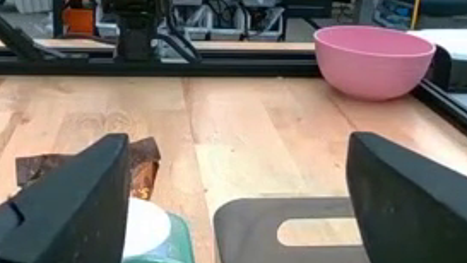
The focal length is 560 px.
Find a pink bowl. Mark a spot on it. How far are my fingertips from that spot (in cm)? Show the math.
Where the fingertips would meet: at (237, 153), depth ~ 10.9 cm
Pink bowl: at (373, 58), depth ~ 65.4 cm
Forward = object depth - fingertip depth = 65.4 - 10.9 = 54.5 cm
Right of the fingertips ~ 21.4 cm
Down from the fingertips ~ -1.8 cm
Distance = sqrt(forward**2 + right**2 + down**2) = sqrt(54.5**2 + 21.4**2 + (-1.8)**2) = 58.6 cm
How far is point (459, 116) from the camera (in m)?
0.628
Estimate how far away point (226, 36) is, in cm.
238.6
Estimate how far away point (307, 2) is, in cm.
411.0
